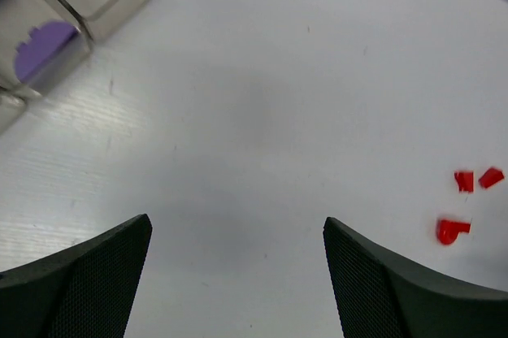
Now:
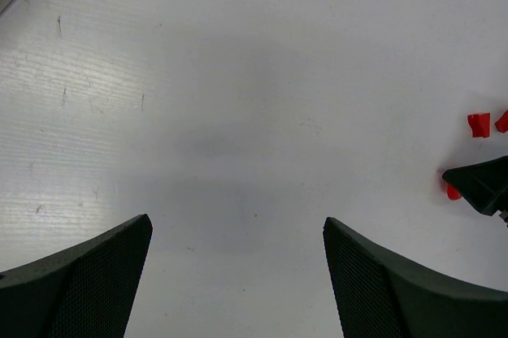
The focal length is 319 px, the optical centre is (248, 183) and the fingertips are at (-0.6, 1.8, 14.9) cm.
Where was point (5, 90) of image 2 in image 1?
[59, 138]
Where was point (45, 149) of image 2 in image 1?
[86, 189]
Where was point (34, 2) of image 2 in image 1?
[94, 68]
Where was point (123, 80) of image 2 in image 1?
[159, 132]
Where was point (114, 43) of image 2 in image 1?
[155, 102]
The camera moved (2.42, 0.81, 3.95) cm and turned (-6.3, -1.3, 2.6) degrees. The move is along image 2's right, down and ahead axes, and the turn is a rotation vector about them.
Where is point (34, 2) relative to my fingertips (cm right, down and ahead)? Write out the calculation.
Match in image 1: (94, 68)
Lens distortion: small
Without the rotation = (94, 68) rotated by (6.3, 1.3, -2.6) degrees = (90, 35)
Shift in x = 90 - 34 = 56 px
Pixels from centre = 90 - 248 = -158 px
Depth = (focal length × move right - pixels from centre × move ahead) / shift = (319 × 2.42 - (-158) × 3.95) / 56 = (771.98 - (-624.1)) / 56 = 1396.08 / 56 = 24.9 cm
Right of the camera ≈ -16.9 cm
Down from the camera ≈ -14.2 cm
Offset = (right, down, depth) - fingertips = (-16.9, -14.2, 24.9) - (-0.6, 1.8, 14.9) = (-16.3, -16.0, 10.0) cm
If I closed now, would that point be between the fingertips? no
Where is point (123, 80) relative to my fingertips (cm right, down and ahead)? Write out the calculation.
Match in image 1: (159, 132)
Lens distortion: small
Without the rotation = (159, 132) rotated by (6.3, 1.3, -2.6) degrees = (162, 100)
Shift in x = 162 - 123 = 39 px
Pixels from centre = 162 - 248 = -86 px
Depth = (focal length × move right - pixels from centre × move ahead) / shift = (319 × 2.42 - (-86) × 3.95) / 39 = (771.98 - (-339.7)) / 39 = 1111.68 / 39 = 28.5 cm
Right of the camera ≈ -11.3 cm
Down from the camera ≈ -9.3 cm
Offset = (right, down, depth) - fingertips = (-11.3, -9.3, 28.5) - (-0.6, 1.8, 14.9) = (-10.7, -11.1, 13.6) cm
If I closed now, would that point be between the fingertips? no
